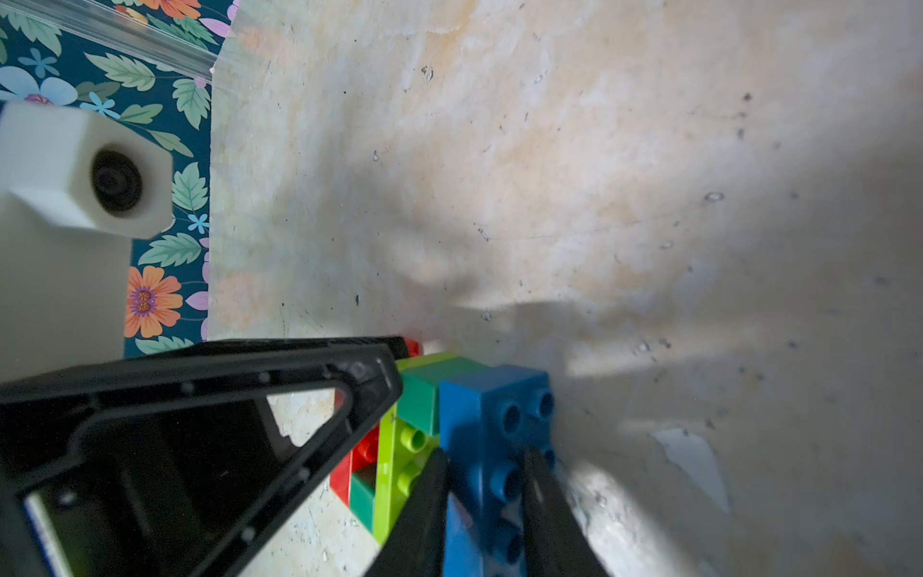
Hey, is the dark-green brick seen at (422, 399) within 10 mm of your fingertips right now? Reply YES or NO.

NO

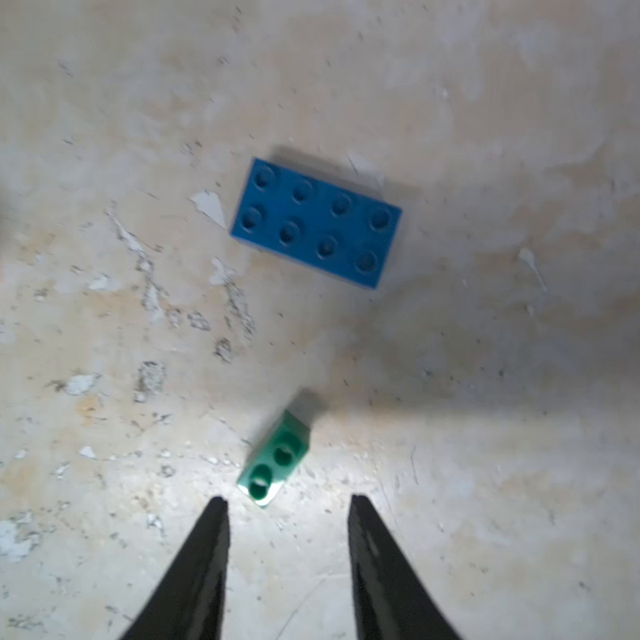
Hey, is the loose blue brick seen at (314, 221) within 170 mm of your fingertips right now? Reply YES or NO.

YES

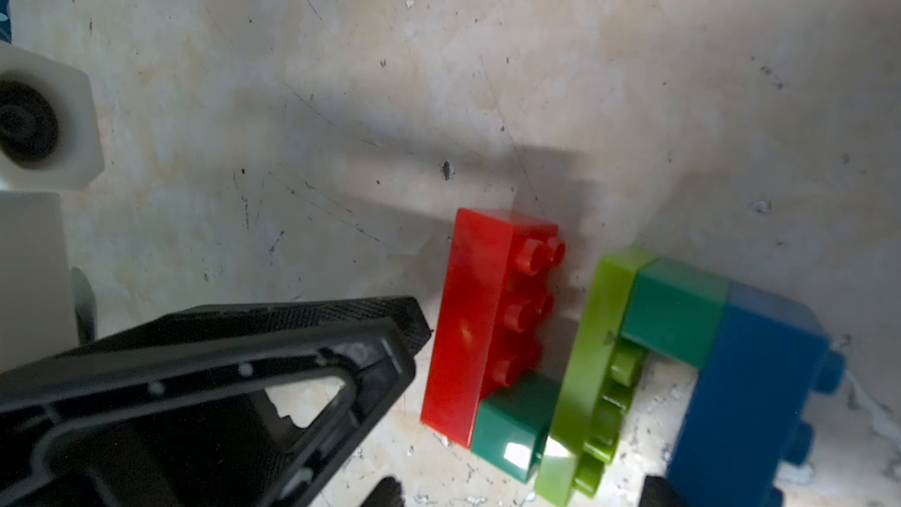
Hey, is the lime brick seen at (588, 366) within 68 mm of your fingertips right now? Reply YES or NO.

YES

